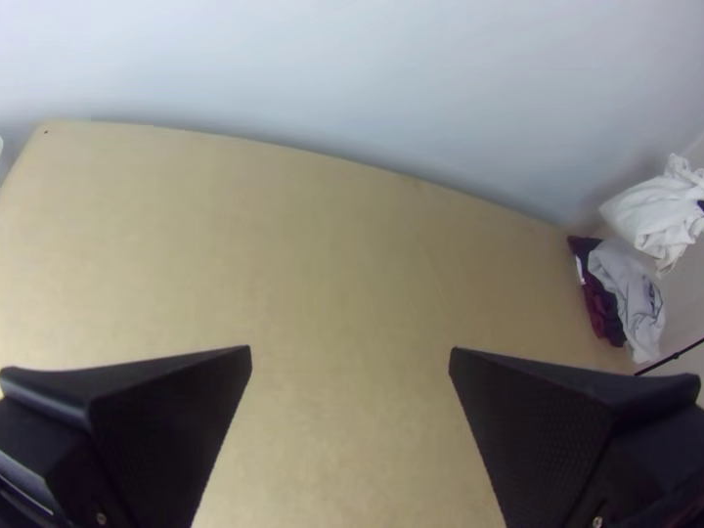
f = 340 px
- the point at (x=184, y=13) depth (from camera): 34.2cm
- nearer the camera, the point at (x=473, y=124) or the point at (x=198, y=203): The point at (x=198, y=203)
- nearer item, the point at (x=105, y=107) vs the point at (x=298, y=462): The point at (x=298, y=462)
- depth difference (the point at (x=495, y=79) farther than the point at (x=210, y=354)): 42.1cm
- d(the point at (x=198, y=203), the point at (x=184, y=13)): 30.3cm
